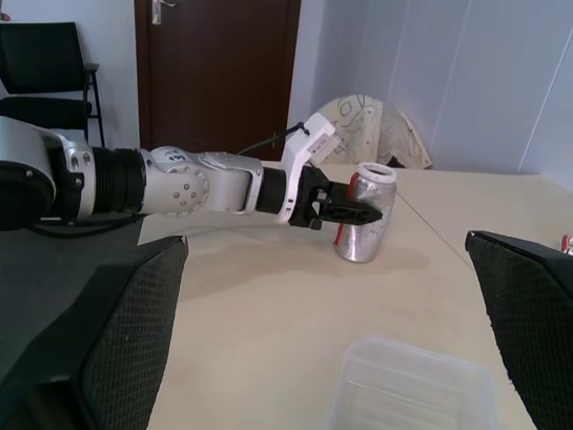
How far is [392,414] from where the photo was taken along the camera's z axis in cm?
30.1

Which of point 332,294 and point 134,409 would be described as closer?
point 134,409

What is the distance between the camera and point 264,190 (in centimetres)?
42.0

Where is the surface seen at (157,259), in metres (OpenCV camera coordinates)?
(-0.025, 0.009, 0.082)

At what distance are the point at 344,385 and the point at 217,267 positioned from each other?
0.19 meters

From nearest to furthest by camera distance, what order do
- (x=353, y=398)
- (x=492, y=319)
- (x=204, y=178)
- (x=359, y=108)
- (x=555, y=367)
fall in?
(x=555, y=367)
(x=492, y=319)
(x=353, y=398)
(x=204, y=178)
(x=359, y=108)

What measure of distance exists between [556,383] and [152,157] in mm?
352

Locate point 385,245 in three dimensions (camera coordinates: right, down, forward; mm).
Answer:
(127, 39, 532)

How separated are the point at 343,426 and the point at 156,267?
0.26 metres

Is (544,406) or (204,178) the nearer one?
(544,406)

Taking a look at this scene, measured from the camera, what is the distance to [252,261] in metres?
0.46

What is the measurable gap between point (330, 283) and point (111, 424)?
39.0 cm

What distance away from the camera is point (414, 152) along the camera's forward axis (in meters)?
1.30

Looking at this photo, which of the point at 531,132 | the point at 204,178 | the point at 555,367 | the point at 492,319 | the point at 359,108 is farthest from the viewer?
the point at 359,108

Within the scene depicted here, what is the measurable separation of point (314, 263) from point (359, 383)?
0.17m

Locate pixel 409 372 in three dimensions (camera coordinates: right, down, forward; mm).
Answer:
(96, 123, 319)

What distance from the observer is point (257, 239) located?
1.649 ft

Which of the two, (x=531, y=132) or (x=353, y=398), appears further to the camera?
(x=531, y=132)

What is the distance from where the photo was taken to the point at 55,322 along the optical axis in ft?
0.20

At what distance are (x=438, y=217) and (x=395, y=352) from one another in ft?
1.22

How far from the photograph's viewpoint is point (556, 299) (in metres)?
0.07

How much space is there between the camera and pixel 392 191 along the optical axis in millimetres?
446

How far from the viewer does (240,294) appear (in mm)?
403
